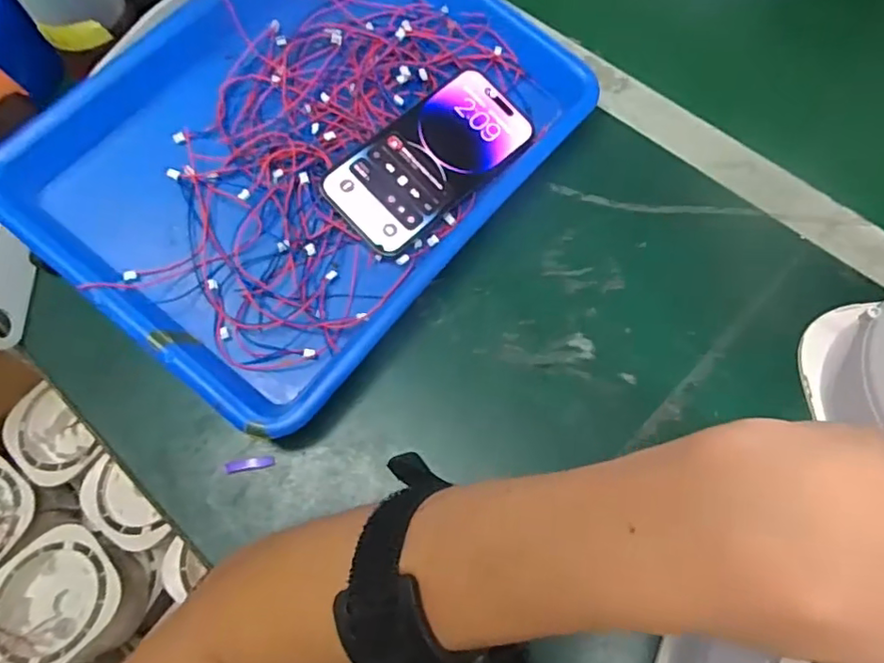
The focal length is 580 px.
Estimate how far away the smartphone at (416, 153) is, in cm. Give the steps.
Edge pixels: (349, 225), (506, 97)
Physical span across the line of sight: about 13.7 cm
Apparent span = sqrt((506 - 349)^2 + (225 - 97)^2) = 203 px
Distance = focal length * physical span / apparent span = 580 * 13.7 / 203 = 39.1 cm
